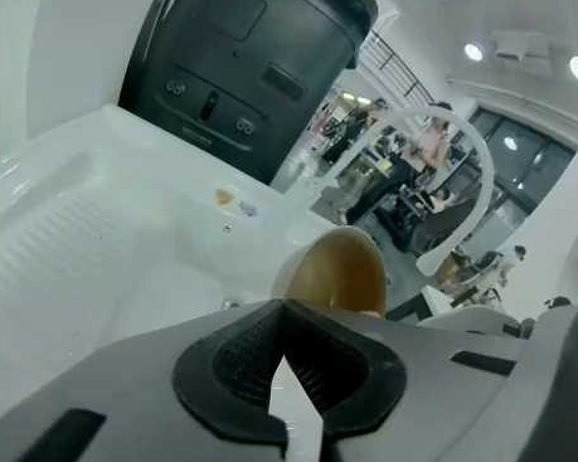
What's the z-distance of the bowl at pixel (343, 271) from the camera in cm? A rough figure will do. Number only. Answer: 16
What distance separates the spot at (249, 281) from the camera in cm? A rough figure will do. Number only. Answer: 43
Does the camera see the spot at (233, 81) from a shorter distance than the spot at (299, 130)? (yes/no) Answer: Yes
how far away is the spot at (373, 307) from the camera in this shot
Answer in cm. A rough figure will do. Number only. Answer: 16
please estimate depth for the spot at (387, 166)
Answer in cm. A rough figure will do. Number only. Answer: 153
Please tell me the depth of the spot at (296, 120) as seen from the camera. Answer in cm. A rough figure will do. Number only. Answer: 50
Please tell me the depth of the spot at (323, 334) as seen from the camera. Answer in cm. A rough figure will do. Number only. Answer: 8
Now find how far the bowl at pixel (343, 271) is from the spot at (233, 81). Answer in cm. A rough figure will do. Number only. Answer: 51
